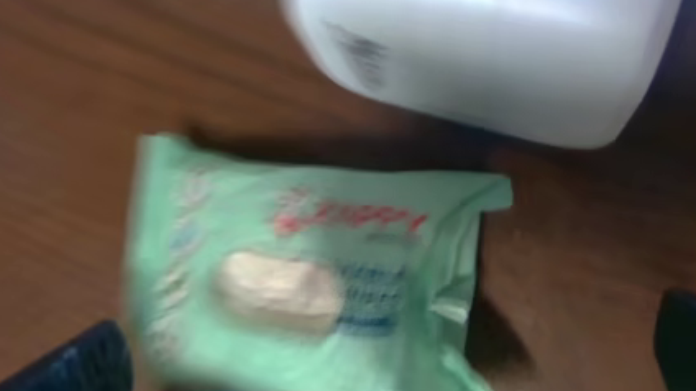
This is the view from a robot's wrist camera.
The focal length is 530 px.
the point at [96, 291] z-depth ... 215 millimetres
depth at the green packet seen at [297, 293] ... 176 millimetres
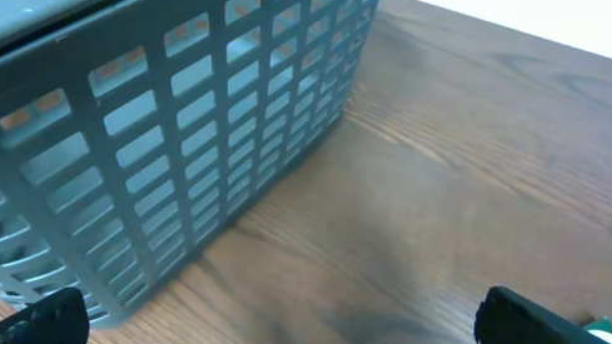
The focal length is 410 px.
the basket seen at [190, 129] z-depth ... 219 millimetres
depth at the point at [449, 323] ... 339 millimetres
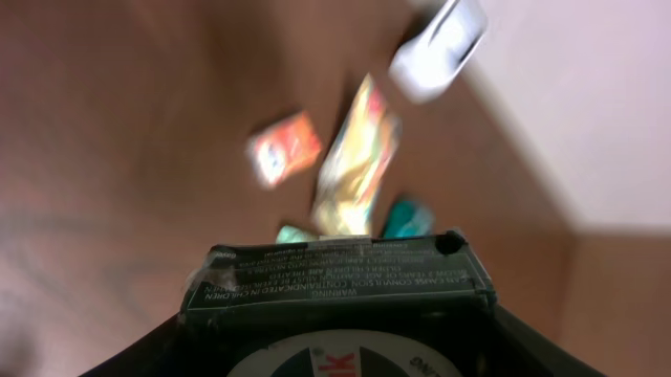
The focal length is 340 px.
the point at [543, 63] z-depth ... 570 millimetres
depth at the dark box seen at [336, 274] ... 70 millimetres
